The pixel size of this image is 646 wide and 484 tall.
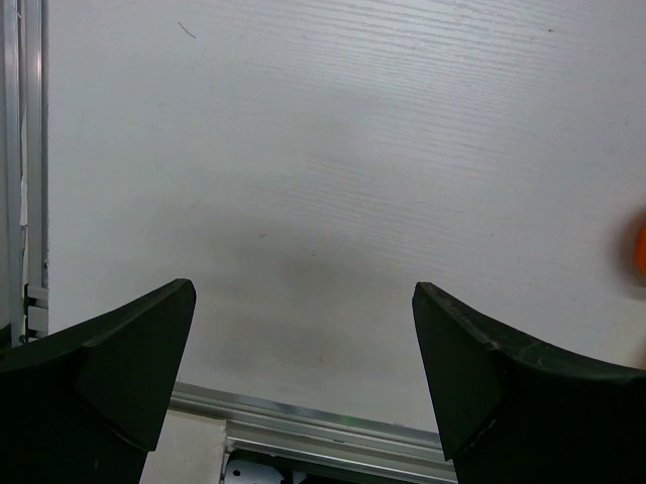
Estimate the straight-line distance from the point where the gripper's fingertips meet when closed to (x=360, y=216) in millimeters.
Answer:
130

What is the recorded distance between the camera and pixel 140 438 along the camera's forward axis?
0.108 metres

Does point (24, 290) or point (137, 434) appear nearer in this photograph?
point (137, 434)

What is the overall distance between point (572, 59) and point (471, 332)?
22.6 centimetres

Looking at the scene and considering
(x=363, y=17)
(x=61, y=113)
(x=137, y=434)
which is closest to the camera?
(x=137, y=434)

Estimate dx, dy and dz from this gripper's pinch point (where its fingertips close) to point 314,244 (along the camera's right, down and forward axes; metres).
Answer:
(0.005, -0.018, 0.126)

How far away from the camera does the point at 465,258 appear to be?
272 millimetres

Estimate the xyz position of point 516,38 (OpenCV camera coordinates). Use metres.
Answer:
(0.120, -0.123, 0.234)

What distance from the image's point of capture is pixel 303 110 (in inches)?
9.90

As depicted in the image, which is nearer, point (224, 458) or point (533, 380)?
point (533, 380)

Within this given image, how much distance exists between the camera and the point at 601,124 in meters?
0.244

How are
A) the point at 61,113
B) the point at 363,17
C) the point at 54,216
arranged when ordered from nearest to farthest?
1. the point at 363,17
2. the point at 61,113
3. the point at 54,216

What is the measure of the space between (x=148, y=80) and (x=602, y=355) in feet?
1.211

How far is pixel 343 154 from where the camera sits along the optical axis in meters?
0.258

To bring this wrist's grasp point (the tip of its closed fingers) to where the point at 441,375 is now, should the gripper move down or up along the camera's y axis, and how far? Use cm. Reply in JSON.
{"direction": "down", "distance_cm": 2.1}

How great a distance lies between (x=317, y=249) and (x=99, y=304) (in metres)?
0.172

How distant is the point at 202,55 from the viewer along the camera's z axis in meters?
0.246

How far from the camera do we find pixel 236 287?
288 mm

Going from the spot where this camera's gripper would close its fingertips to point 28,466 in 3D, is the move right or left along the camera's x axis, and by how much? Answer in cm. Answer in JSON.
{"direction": "left", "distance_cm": 4.6}

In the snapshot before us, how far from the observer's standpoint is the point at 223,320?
0.970 ft

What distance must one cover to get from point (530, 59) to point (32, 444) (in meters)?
0.286

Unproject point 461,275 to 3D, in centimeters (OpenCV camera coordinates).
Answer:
(10.2, 2.1, 27.6)

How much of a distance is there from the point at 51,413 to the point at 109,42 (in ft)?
0.819

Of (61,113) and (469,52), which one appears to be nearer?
(469,52)

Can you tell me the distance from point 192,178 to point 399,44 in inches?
6.18

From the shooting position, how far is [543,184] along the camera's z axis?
25.6 cm

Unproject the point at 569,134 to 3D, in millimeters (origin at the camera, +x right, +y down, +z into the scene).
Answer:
(160, -70, 247)
